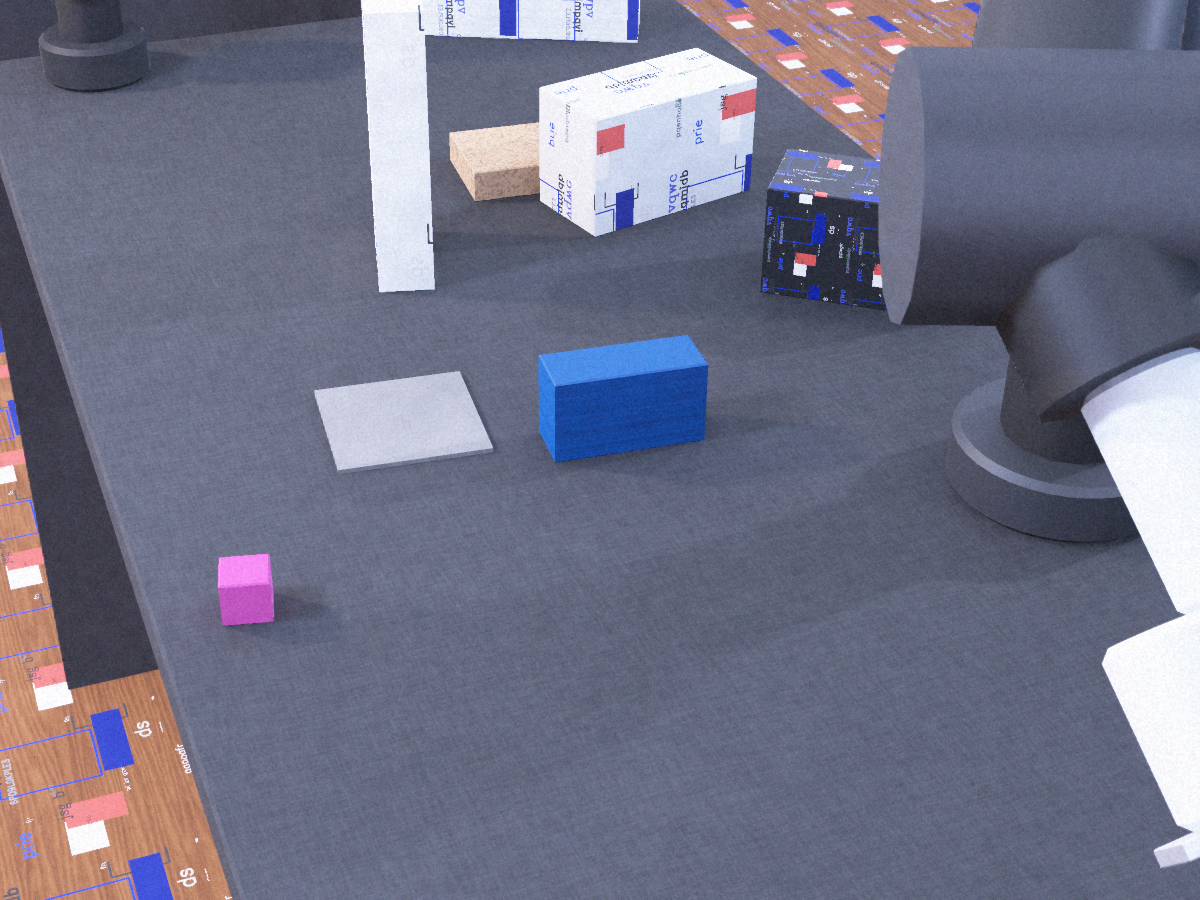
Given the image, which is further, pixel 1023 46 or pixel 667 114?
pixel 667 114

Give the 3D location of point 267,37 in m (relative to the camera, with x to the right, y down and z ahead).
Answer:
(-0.280, -0.347, 1.562)

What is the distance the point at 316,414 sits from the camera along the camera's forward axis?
1.065 meters

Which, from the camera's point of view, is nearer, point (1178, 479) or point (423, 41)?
point (1178, 479)

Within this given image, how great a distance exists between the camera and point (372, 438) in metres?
1.039

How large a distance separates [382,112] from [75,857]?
949 millimetres

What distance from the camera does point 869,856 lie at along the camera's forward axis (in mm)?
779

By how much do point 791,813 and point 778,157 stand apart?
685 mm

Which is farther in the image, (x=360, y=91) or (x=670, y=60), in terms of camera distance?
(x=360, y=91)

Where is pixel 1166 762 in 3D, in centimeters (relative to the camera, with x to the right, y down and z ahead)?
(17.2, 9.5, 56.4)

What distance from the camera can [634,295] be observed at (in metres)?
1.190

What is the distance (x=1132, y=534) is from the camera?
0.970m

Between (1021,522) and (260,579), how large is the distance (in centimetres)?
39.2

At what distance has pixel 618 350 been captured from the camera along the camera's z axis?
103.0 centimetres

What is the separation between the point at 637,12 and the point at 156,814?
899 millimetres

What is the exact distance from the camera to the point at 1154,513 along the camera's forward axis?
0.589 m

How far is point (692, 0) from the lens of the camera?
3779mm
